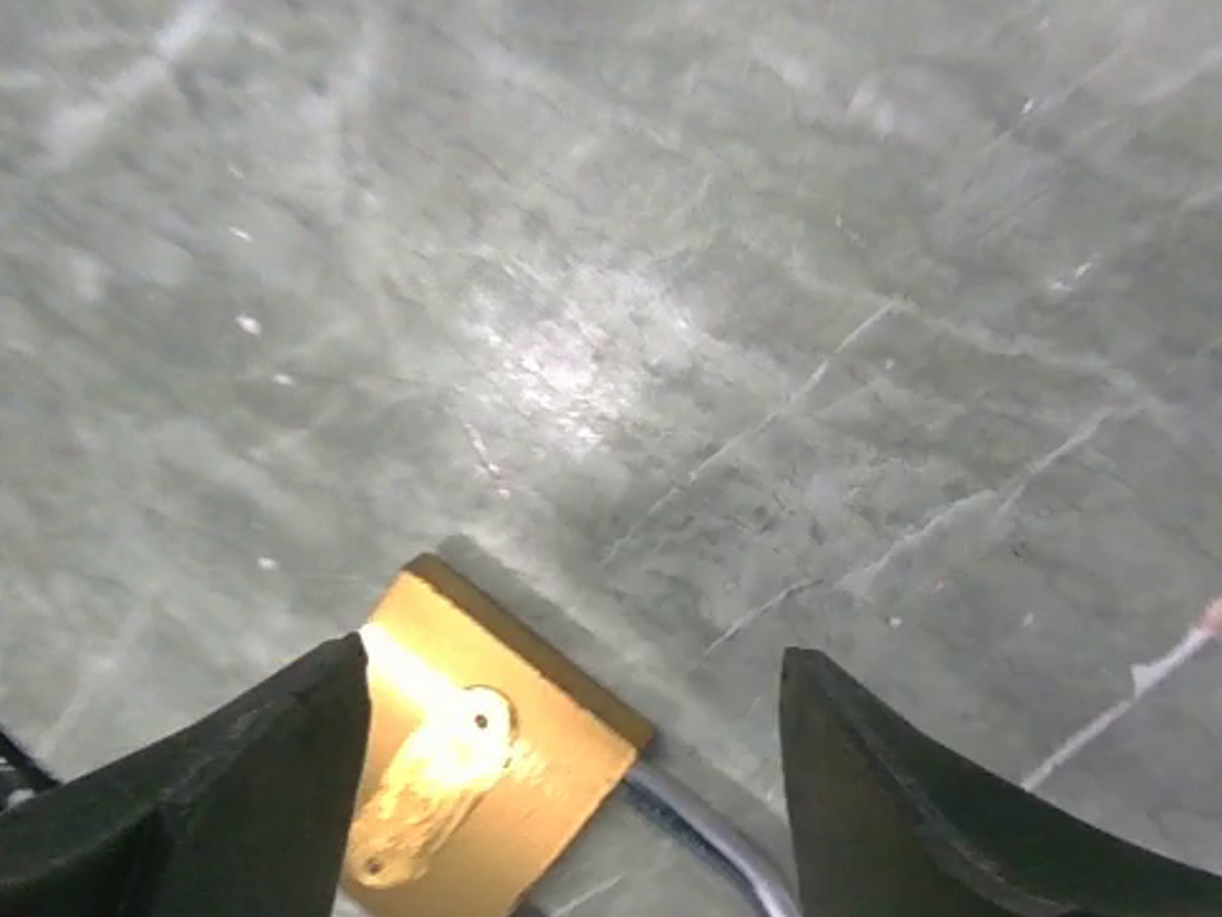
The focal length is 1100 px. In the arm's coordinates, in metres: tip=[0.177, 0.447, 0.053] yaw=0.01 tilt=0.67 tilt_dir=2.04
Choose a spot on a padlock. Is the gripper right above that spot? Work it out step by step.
Padlock: at (506, 743)
Spot straight below the gripper: (652, 584)
Error right in the picture ~ -0.021 m
Error up in the picture ~ -0.027 m
Picture right, in the arm's axes = (cos(yaw), sin(yaw)) = (cos(0.01), sin(0.01)) = (1.000, 0.010)
Picture up, in the arm's axes = (-sin(yaw), cos(yaw)) = (-0.010, 1.000)
Move = error right * picture right + error up * picture up = -0.021 * (1.000, 0.010) + (-0.027) * (-0.010, 1.000) = (-0.021, -0.027) m
New position = tip + move = (0.177, 0.447) + (-0.021, -0.027) = (0.156, 0.420) m
Distance to move = sqrt((-0.021)**2 + (-0.027)**2) = 0.034 m
Lined up (within 0.02 m)? 0.034 >= 0.02, so no
